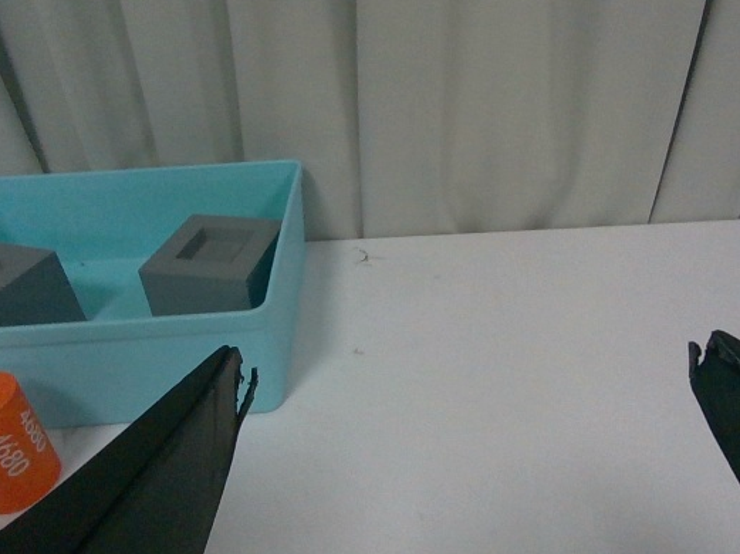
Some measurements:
How far off is the square-recess cube at (212, 267) from the hand's fingertips? Tell me briefly. 372 millimetres.
The box at (57, 367) is the target. How far do I shift sideways and vertically to align? Answer in a sentence. I'd say 240 millimetres to the left and 202 millimetres down.
How far should I advance the hand so its fingertips are level with the box at (57, 367)? Tell me briefly. 201 millimetres or so.
